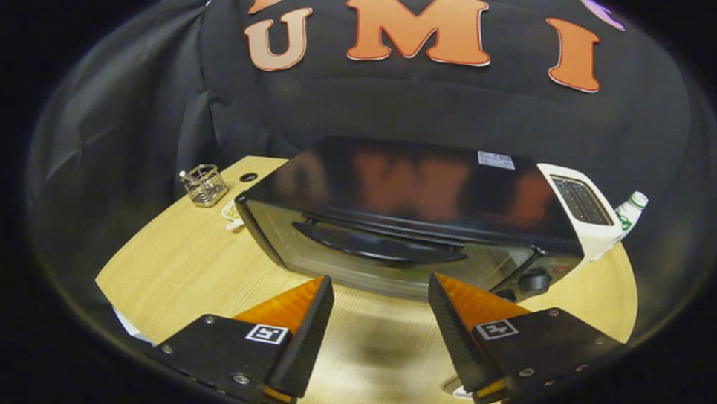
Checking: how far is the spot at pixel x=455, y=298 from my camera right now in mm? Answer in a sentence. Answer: In camera coordinates, the spot at pixel x=455, y=298 has a depth of 109 mm.
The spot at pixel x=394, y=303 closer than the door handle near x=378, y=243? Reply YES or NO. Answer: NO
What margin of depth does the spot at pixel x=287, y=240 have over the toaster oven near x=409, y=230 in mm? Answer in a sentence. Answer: Depth-wise, the spot at pixel x=287, y=240 exceeds the toaster oven near x=409, y=230 by 99 mm.
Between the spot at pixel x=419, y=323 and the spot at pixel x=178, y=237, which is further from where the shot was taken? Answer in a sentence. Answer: Of the spot at pixel x=178, y=237 and the spot at pixel x=419, y=323, the one farther from the camera is the spot at pixel x=178, y=237.
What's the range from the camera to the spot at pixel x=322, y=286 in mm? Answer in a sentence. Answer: The depth of the spot at pixel x=322, y=286 is 135 mm.
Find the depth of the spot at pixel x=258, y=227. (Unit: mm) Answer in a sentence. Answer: Along the camera's viewing axis, the spot at pixel x=258, y=227 is 315 mm out.
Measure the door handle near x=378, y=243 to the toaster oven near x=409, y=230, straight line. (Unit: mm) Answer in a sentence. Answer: The toaster oven near x=409, y=230 lies at a distance from the door handle near x=378, y=243 of about 32 mm.
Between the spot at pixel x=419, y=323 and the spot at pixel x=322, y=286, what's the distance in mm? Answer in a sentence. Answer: The distance from the spot at pixel x=419, y=323 to the spot at pixel x=322, y=286 is 253 mm.
